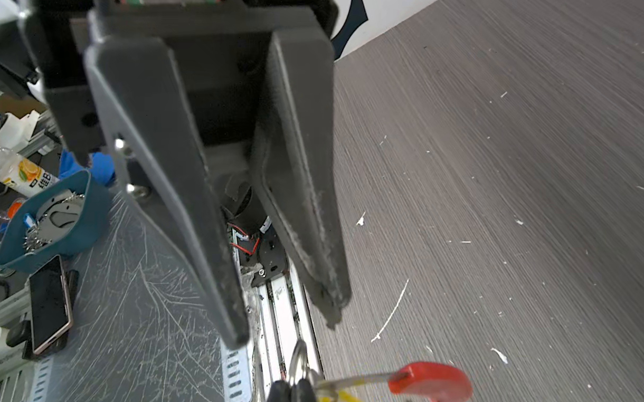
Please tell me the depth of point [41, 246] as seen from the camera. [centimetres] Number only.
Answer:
68.4
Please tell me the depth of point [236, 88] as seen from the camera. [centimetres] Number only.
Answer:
12.2
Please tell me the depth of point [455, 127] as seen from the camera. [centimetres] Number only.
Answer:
49.5
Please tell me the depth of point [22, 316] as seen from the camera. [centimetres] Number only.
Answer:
63.8
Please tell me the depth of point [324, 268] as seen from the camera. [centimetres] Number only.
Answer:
10.4
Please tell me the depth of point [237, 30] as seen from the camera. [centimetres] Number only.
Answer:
10.7
